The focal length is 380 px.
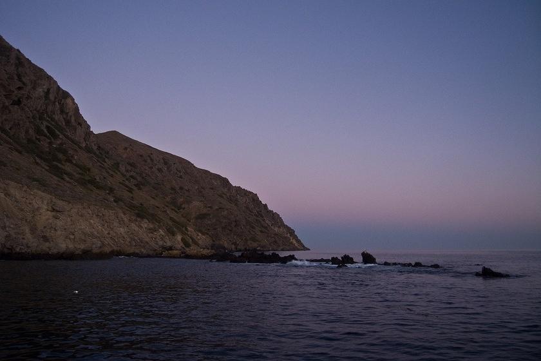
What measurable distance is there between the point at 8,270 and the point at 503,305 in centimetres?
5048

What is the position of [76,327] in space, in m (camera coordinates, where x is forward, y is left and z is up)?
(19.47, 9.88, -7.45)

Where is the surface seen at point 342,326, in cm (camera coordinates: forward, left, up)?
(2155, -404, -821)

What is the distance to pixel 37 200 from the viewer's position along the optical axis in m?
68.8

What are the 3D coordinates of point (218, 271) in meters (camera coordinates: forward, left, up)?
(60.97, 8.36, -14.52)

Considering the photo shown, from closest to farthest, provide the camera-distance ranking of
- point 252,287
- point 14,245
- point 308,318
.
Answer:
point 308,318 < point 252,287 < point 14,245

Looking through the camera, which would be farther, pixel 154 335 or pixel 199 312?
pixel 199 312

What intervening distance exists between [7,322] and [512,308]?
32.8 m

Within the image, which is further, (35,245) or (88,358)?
(35,245)

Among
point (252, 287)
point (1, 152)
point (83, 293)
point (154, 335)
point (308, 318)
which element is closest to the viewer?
point (154, 335)

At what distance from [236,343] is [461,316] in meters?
15.9

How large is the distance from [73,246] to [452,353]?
233 feet

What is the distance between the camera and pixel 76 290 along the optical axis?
31719mm

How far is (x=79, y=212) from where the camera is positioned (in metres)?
77.9

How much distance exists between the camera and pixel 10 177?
221 feet

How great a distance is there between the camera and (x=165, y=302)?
28.4 metres

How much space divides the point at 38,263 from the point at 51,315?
39.2 meters

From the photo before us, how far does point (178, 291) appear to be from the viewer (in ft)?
116

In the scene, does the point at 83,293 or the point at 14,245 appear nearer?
the point at 83,293

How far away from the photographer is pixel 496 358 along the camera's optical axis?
15867 millimetres

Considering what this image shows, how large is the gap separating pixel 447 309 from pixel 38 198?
6886 cm

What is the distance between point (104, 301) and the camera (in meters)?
27.5

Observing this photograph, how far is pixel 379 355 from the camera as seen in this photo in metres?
16.0
